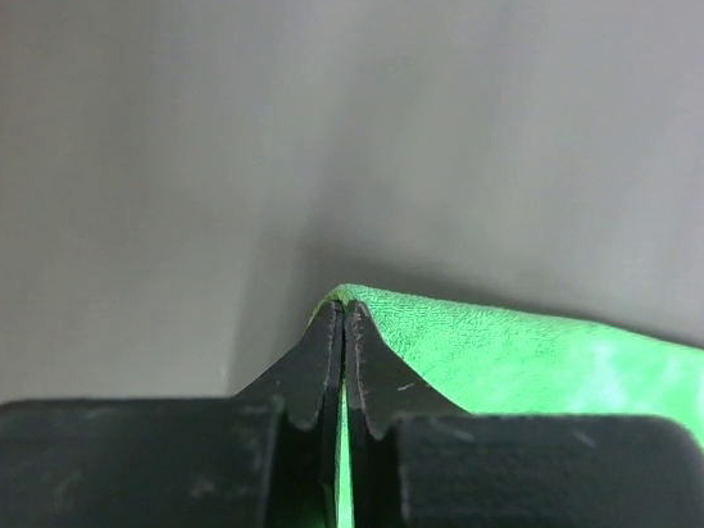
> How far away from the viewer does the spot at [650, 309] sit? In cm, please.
25.6 cm
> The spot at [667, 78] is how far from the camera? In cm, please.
23.0 cm
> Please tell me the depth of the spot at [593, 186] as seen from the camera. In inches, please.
9.0 in
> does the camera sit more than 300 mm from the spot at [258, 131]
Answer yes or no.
no
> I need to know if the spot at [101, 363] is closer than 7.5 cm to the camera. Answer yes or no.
no
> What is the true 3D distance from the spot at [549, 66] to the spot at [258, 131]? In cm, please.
12.6 cm
